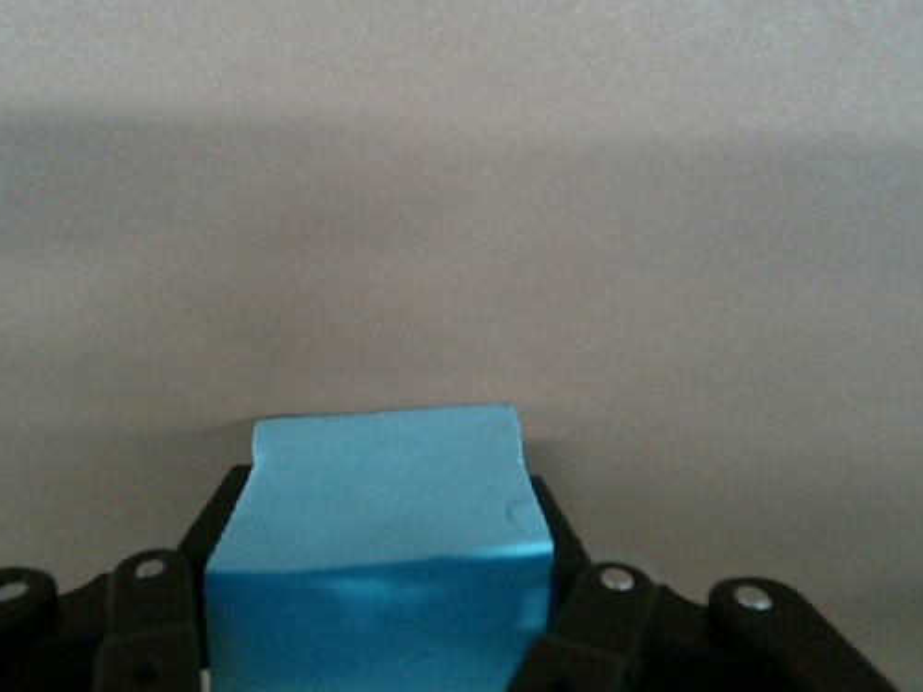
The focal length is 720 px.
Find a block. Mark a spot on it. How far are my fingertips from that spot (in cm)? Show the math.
Where the fingertips would meet: at (389, 527), depth ≈ 16.4 cm
Block: at (381, 563), depth ≈ 11.6 cm
Ahead = object depth − fingertip depth = 11.6 − 16.4 = -4.8 cm
Right of the fingertips ≈ 0.2 cm
Down from the fingertips ≈ -1.3 cm
Distance = √(ahead² + right² + down²) = √((-4.8)² + 0.2² + (-1.3)²) = 5.0 cm
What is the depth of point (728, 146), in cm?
15.3
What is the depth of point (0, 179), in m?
0.152
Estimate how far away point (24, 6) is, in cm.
14.3
